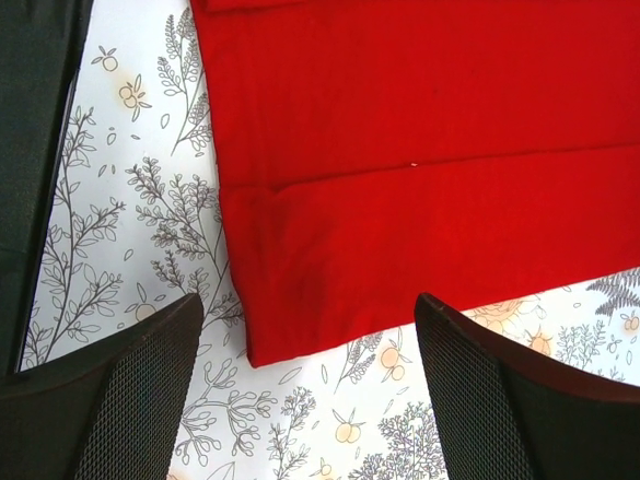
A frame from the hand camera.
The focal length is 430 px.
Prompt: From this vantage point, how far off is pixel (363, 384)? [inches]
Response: The camera is 9.1 in from pixel (363, 384).

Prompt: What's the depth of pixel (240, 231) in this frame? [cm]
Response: About 19.6 cm.

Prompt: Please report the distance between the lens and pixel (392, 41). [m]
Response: Close to 0.215 m.

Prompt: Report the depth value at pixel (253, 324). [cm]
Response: The camera is 20.1 cm from pixel (253, 324).

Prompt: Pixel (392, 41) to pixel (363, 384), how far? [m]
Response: Just about 0.179 m.

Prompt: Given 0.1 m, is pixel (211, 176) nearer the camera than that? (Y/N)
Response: N

